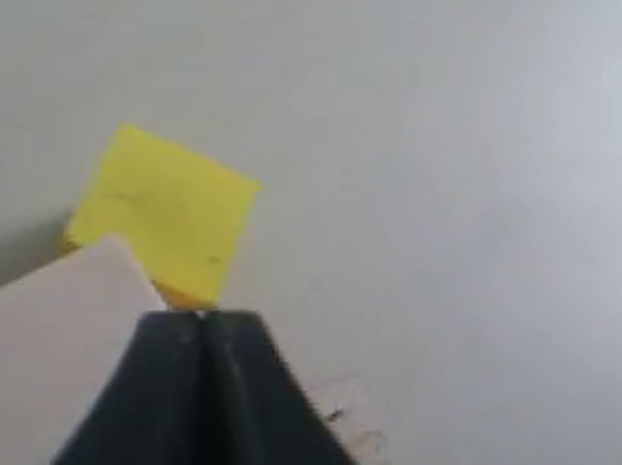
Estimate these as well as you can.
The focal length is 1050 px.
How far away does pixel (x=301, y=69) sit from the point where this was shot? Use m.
Looks like 0.524 m.

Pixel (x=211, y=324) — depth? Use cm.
11.3 cm, roughly.

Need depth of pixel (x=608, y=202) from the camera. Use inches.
Its depth is about 21.4 in.

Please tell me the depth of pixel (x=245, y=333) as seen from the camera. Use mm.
Its depth is about 111 mm.

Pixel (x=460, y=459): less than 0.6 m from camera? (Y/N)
Y.

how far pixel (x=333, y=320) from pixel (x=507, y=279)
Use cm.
About 9.1 cm.

